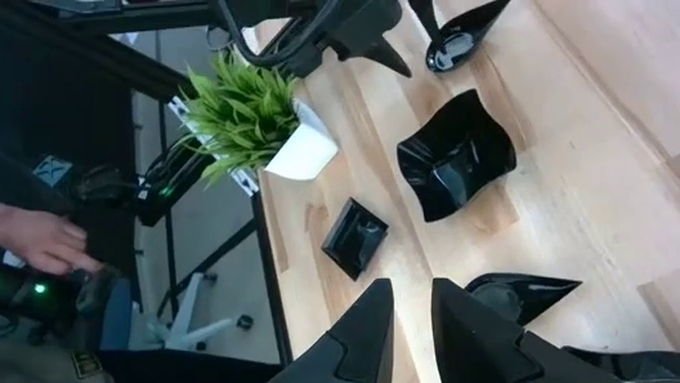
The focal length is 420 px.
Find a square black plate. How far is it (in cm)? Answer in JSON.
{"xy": [358, 232], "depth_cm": 40.6}
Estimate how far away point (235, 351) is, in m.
1.83
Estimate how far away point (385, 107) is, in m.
0.44
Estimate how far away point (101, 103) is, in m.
3.01
